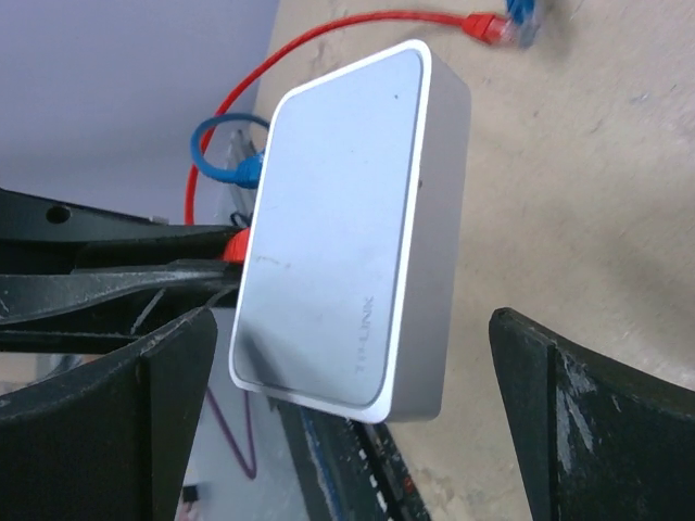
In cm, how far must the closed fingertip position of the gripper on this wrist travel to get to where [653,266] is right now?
11.5

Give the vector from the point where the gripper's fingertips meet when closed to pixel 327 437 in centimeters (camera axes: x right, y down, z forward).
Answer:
(-1.8, 11.7, 23.6)

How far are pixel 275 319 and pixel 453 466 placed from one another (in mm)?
170

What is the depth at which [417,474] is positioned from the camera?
285mm

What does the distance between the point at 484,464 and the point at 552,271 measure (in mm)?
105

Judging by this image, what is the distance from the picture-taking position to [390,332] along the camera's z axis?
0.113 m

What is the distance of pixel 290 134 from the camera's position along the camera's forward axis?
0.159 metres

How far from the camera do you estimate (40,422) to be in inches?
2.55

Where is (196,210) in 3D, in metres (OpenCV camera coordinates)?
(-0.248, -0.082, 0.778)

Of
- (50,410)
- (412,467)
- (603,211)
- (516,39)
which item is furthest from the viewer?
(412,467)

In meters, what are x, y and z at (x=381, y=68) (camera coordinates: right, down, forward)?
(0.010, -0.054, 0.134)

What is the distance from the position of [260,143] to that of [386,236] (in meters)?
0.535

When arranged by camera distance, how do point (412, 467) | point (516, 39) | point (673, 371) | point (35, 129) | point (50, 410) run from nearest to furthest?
point (50, 410), point (673, 371), point (516, 39), point (412, 467), point (35, 129)

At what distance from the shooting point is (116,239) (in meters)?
0.195

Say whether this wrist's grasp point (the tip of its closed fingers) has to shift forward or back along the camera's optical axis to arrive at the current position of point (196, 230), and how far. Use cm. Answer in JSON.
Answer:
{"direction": "forward", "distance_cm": 4.3}

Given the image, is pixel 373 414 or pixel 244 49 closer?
pixel 373 414

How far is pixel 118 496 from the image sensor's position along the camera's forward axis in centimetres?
8.5

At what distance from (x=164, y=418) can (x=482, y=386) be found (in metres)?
0.178

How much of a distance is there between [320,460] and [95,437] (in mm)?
342

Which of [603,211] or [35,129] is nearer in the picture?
[603,211]

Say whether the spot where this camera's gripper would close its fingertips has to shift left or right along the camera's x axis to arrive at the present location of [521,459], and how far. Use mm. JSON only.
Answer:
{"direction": "right", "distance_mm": 42}

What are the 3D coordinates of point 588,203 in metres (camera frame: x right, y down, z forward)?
(0.101, -0.024, 0.194)

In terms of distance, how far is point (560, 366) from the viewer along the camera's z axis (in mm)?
95

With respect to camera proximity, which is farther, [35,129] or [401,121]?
[35,129]

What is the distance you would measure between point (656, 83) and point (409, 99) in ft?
0.365

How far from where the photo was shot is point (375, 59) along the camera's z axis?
13.7cm

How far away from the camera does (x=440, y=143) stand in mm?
124
